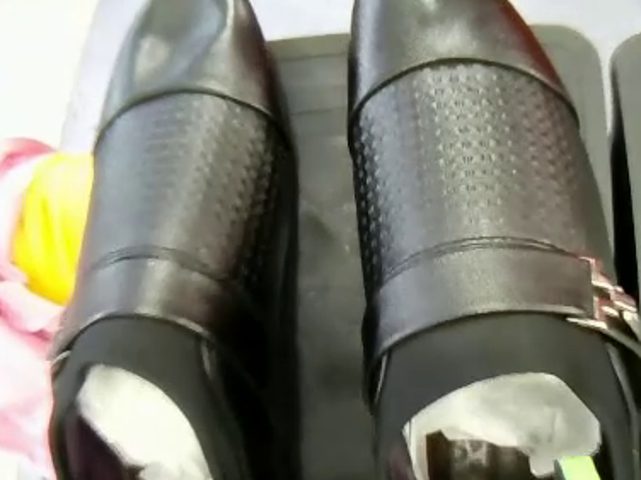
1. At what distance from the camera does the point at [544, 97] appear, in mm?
197 mm
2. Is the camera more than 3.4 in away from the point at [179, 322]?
Yes
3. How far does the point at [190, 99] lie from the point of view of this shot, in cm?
22.1 cm
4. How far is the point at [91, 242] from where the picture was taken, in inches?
8.0 in
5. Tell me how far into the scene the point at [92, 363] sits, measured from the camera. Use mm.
169 mm
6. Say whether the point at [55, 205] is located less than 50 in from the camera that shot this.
Yes
